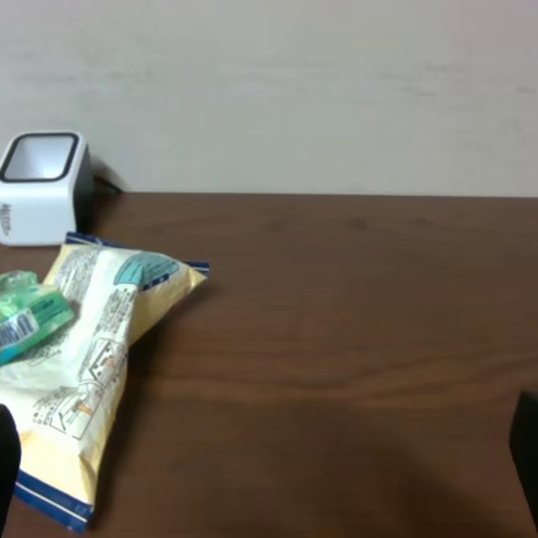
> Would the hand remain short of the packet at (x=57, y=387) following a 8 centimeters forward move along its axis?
Yes.
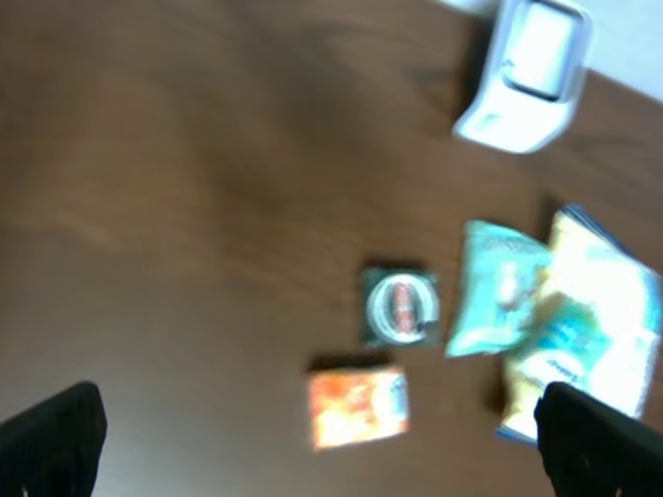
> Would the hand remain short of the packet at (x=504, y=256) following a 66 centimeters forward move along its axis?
No.
